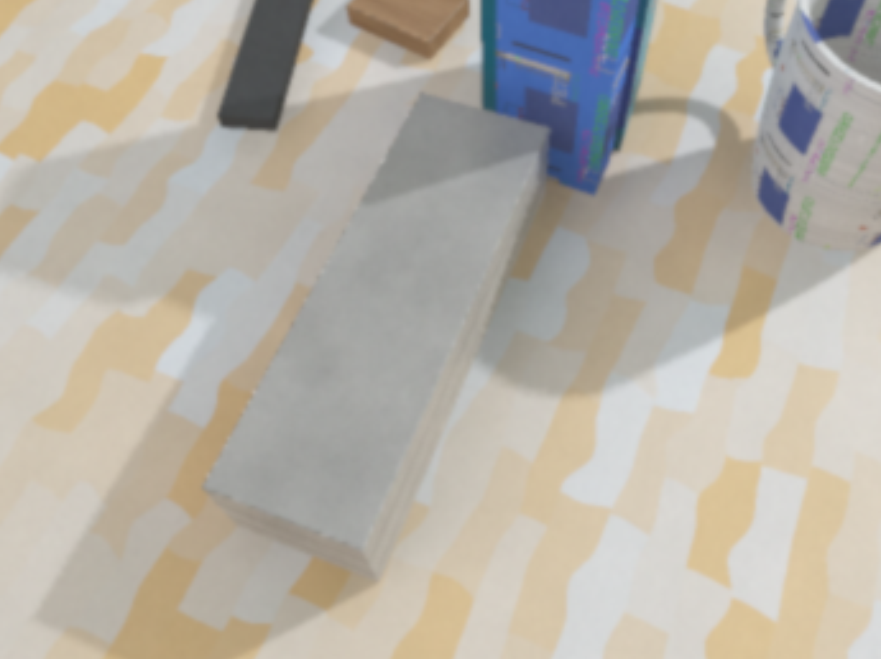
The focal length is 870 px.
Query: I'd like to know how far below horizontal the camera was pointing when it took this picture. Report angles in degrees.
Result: 62
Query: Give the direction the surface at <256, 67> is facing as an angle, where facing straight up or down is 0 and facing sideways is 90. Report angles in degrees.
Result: 0
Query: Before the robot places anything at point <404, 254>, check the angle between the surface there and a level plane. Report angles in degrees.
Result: 0
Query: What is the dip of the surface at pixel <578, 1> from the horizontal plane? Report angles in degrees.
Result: 89
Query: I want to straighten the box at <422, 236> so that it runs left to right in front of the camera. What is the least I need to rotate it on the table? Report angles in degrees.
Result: 68
